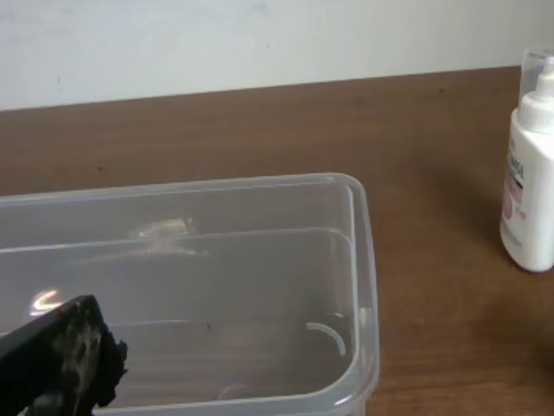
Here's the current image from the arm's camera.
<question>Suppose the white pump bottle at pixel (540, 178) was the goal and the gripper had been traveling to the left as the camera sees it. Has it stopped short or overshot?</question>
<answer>Overshot</answer>
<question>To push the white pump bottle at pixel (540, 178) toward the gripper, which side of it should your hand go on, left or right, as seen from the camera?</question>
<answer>Right</answer>
